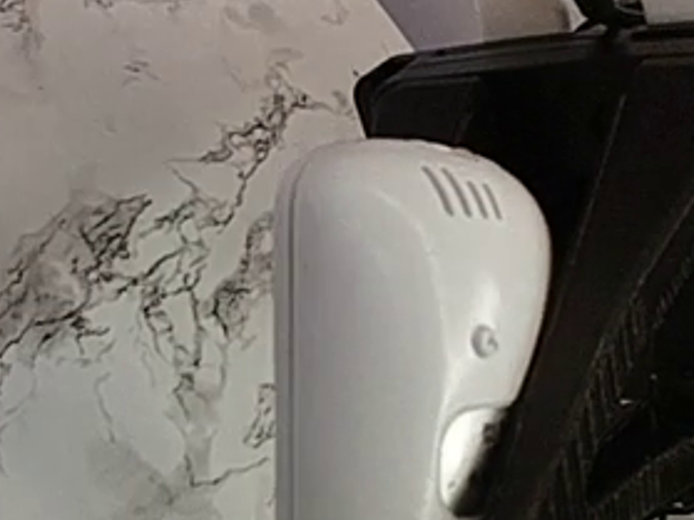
Query: If I'm looking through this camera, how far away is pixel (560, 406)?
Result: Pixel (560, 406) has a depth from the camera of 90 mm.
Query: If I'm looking through this camera, how far away is pixel (660, 446)?
Result: Pixel (660, 446) has a depth from the camera of 111 mm.
Query: If I'm looking through this camera, how far away is pixel (277, 83)?
Result: Pixel (277, 83) has a depth from the camera of 419 mm.
